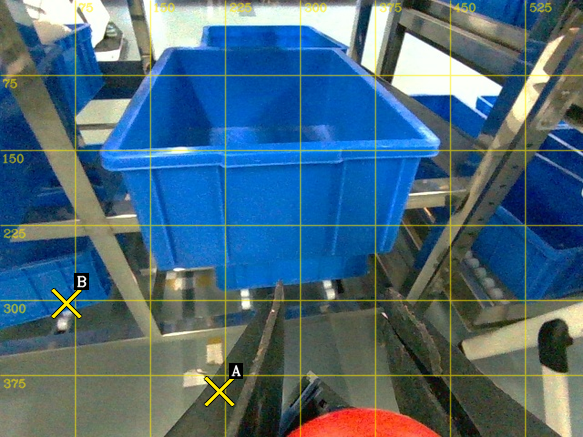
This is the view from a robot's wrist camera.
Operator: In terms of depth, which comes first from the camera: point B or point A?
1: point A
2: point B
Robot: 1
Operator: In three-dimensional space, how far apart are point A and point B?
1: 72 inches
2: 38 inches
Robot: 2
